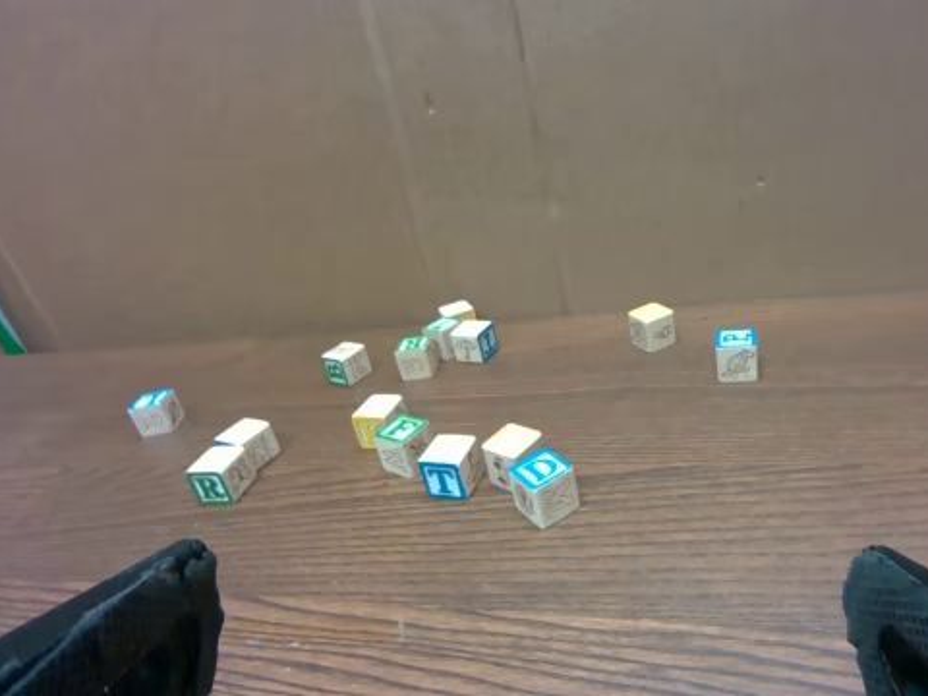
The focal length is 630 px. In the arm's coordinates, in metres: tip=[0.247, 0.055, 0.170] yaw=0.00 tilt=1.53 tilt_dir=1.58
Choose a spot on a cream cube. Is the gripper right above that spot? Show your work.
Cream cube: pixel (517, 437)
Spot straight below the gripper: below the picture
Gap right in the picture ≈ -0.049 m
Gap up in the picture ≈ 0.268 m
Picture right, in the arm's axes = (cos(yaw), sin(yaw)) = (cos(0.00), sin(0.00)) = (1.000, 0.000)
Picture up, in the arm's axes = (-sin(yaw), cos(yaw)) = (0.000, 1.000)
Move = gap right × picture right + gap up × picture up = -0.049 × (1.000, 0.000) + 0.268 × (0.000, 1.000) = (-0.049, 0.268) m
Target = tip + move = (0.247, 0.055) + (-0.049, 0.268) = (0.198, 0.323) m
Distance to move = √((-0.049)² + 0.268²) = 0.272 m
Lined up (within 0.02 m)? 0.272 ≥ 0.02, so no
